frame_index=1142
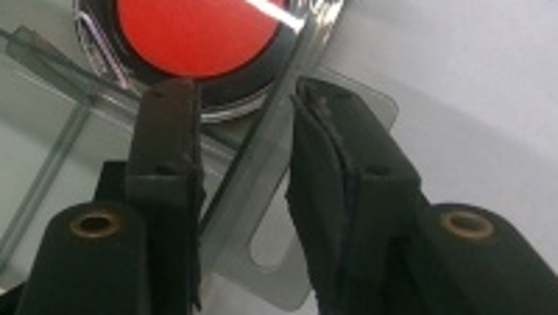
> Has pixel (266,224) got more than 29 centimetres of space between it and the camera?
No
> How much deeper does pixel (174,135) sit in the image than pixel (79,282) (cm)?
2.3
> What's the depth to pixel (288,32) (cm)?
13.7
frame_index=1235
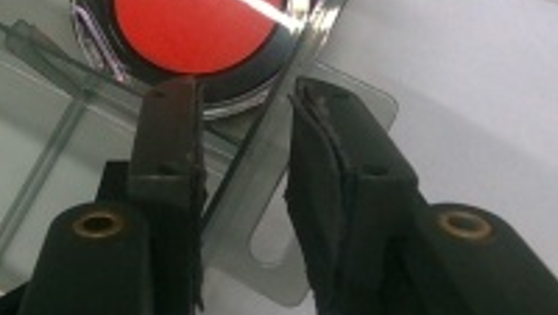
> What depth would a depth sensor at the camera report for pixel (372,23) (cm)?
14.8
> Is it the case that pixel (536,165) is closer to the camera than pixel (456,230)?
No
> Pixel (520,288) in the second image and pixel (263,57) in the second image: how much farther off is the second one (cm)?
7.0
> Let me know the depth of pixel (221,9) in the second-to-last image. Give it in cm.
13.8
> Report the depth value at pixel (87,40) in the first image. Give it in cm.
13.7
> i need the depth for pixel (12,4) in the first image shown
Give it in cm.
15.3
